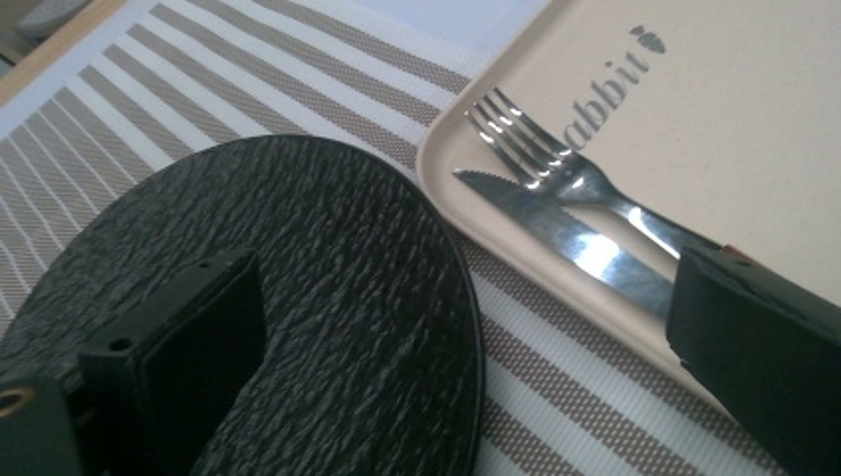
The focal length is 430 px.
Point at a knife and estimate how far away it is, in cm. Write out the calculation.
Location: (562, 233)
Edge pixels: (555, 252), (576, 220)
Size in pixels = √((576 − 555)² + (252 − 220)²) = 38 px
Actual size ≈ 1.5 cm
Distance = focal length × actual size / size in pixels = 430 × 1.5 / 38 = 17.0 cm
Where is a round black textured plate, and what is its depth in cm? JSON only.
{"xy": [358, 403], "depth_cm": 15.0}
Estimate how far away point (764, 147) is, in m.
0.161
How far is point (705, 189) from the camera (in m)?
0.160
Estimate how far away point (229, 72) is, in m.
0.265
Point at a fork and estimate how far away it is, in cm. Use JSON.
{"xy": [556, 173], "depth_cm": 17.7}
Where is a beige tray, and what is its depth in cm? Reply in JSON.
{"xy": [713, 143], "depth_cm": 16.7}
